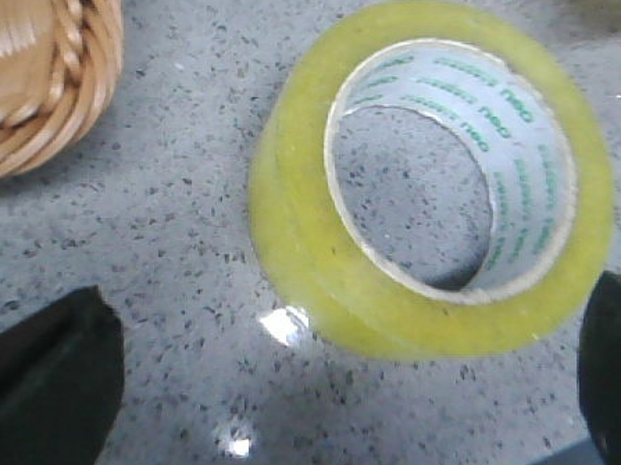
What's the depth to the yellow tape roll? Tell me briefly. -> Estimated at 22.5 cm.
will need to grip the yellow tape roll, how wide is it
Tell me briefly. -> Somewhere near 11.5 cm.
